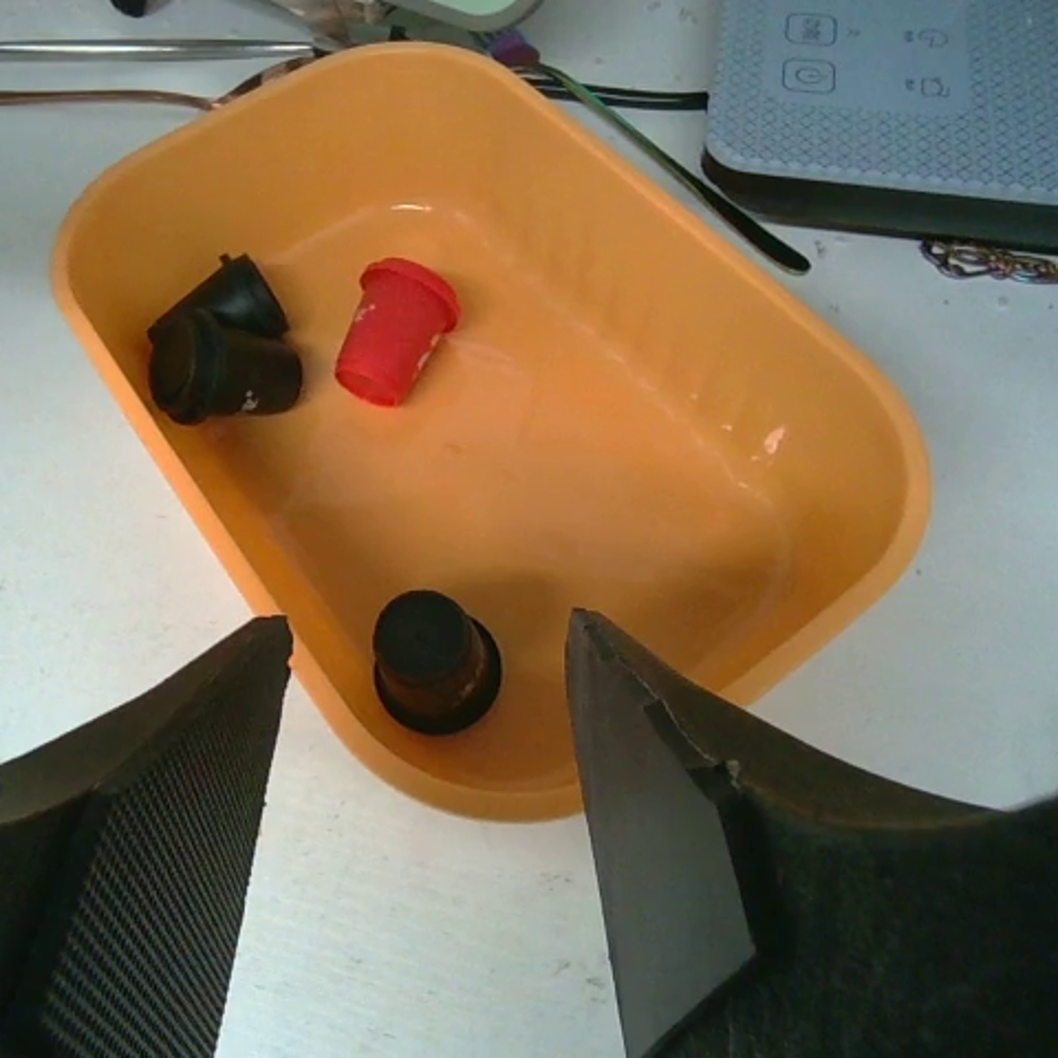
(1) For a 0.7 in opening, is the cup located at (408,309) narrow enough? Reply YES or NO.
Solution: NO
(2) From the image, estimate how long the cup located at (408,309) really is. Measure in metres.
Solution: 0.047 m
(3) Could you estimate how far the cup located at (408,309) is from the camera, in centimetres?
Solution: 28.4 cm
